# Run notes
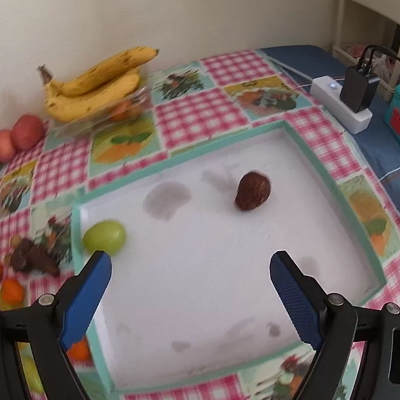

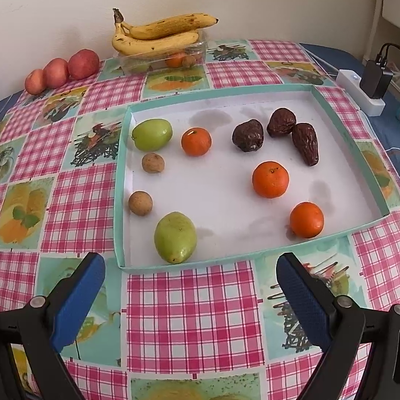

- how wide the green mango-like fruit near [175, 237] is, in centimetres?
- roughly 4.1 cm
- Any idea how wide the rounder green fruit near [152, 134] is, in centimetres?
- roughly 4.9 cm
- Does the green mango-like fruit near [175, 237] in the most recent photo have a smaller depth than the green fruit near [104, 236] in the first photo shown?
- yes
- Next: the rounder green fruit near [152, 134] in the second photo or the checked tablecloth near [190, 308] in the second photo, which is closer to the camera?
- the checked tablecloth
